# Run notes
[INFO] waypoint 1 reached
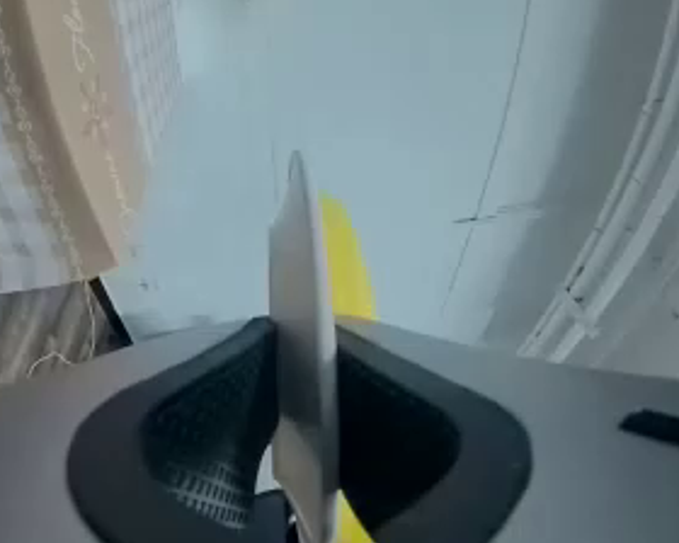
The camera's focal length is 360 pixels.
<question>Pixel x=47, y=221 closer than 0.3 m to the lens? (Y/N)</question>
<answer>N</answer>
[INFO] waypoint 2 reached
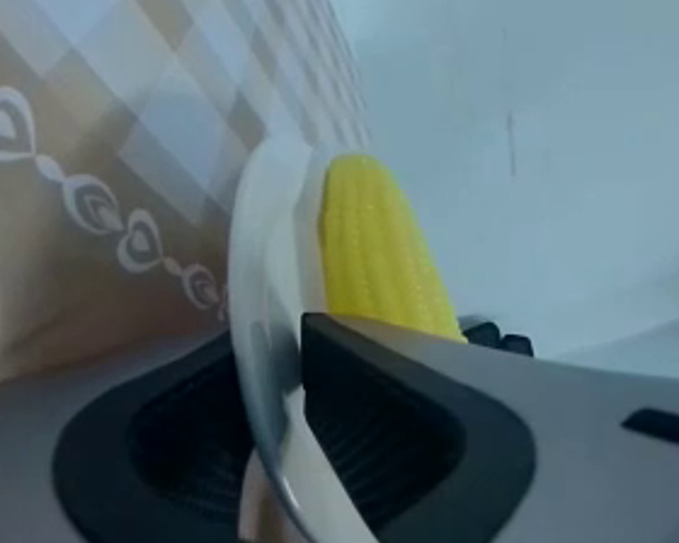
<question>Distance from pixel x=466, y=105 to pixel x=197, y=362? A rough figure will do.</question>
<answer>approximately 0.82 m</answer>
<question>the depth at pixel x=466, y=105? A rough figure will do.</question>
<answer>approximately 0.75 m</answer>
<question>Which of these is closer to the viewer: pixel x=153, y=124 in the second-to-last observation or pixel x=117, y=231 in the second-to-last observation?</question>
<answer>pixel x=117, y=231 in the second-to-last observation</answer>
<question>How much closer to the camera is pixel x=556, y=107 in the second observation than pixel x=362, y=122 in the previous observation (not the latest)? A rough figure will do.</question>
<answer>0.54 m</answer>
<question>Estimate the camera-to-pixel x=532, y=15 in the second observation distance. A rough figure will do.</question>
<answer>approximately 0.56 m</answer>
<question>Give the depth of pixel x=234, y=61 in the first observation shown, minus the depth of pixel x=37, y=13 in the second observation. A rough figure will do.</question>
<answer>0.95 m</answer>
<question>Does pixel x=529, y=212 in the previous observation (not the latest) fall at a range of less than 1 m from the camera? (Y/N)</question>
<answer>N</answer>
